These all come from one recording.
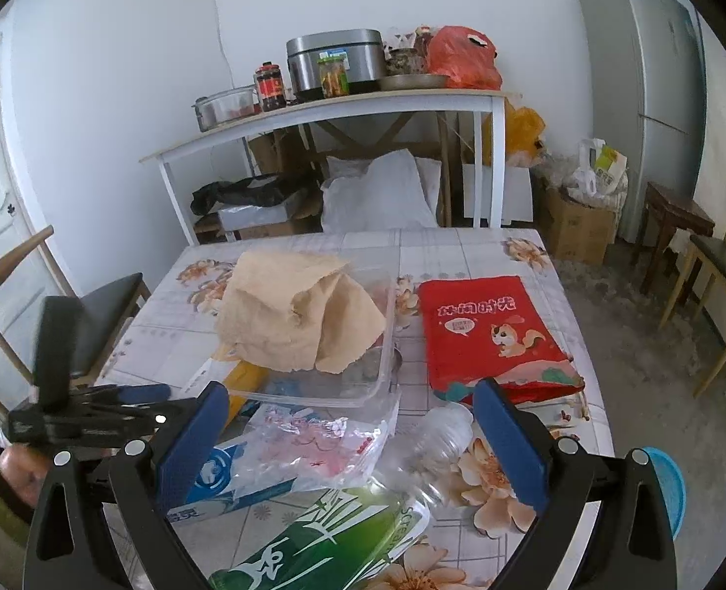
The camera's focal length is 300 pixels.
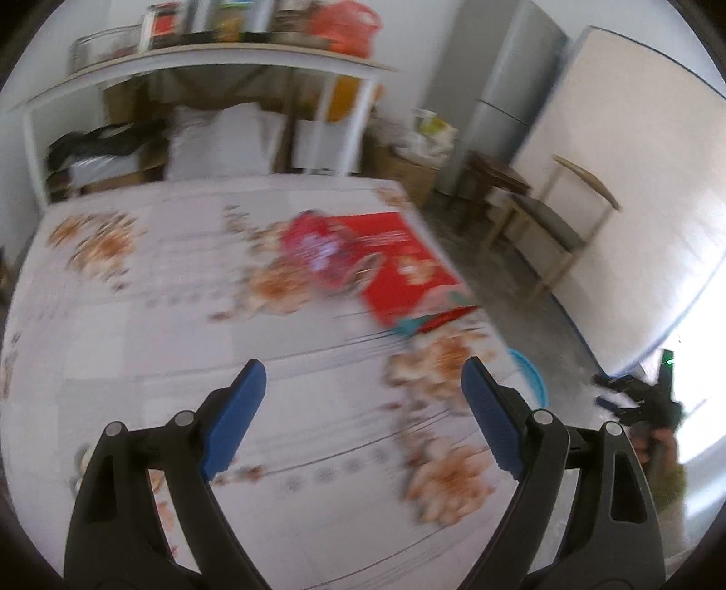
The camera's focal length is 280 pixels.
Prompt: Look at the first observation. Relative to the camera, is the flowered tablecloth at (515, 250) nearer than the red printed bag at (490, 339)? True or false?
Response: False

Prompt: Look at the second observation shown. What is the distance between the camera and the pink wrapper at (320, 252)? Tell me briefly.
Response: Estimated at 264 millimetres.

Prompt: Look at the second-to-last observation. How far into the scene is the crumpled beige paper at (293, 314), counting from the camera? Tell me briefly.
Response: About 211 millimetres.

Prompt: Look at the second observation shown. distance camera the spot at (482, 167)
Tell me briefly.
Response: Approximately 1269 millimetres.

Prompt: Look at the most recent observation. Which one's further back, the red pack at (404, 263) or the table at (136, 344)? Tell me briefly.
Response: the red pack

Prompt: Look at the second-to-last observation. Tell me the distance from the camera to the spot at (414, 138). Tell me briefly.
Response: 1727 millimetres, roughly.

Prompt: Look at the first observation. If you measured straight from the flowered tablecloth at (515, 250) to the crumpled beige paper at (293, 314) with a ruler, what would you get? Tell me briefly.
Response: It comes to 365 millimetres.

